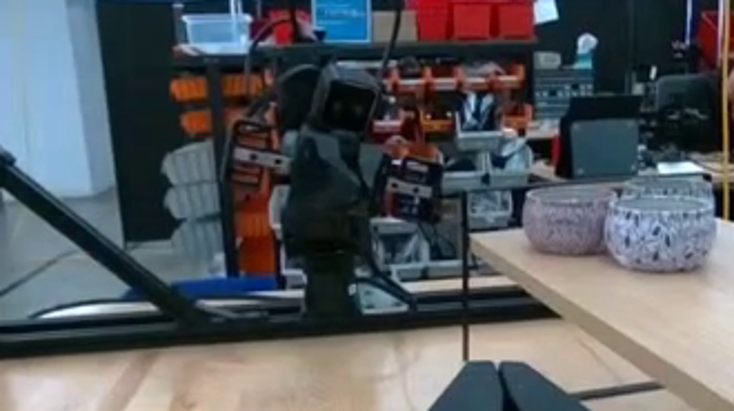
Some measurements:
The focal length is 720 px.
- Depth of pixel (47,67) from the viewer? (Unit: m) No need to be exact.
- 5.11 m or so.
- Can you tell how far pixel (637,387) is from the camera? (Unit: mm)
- It's roughly 578 mm from the lens.
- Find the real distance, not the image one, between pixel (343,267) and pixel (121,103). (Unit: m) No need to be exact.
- Around 3.53 m, point to point.
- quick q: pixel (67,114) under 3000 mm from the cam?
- No.
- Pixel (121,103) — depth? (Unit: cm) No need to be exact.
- Pixel (121,103) sits about 400 cm away.
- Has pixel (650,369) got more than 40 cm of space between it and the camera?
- No.
